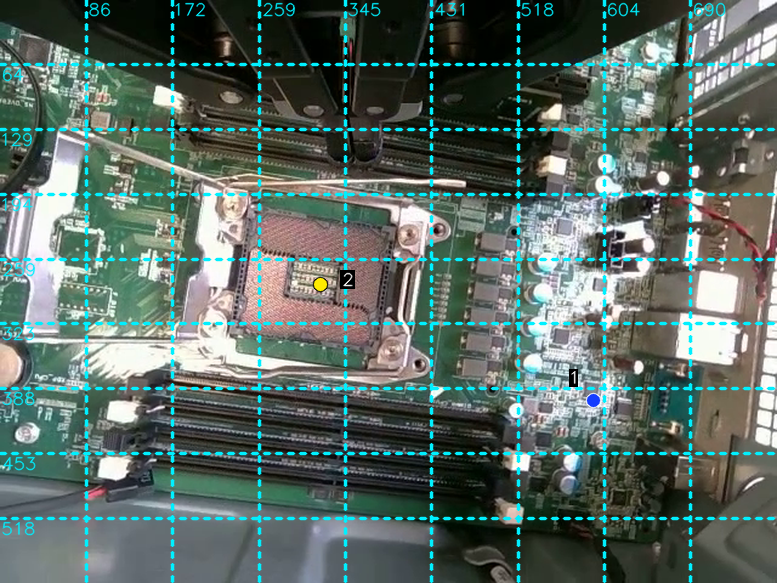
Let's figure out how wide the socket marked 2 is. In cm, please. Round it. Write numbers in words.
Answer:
six centimetres
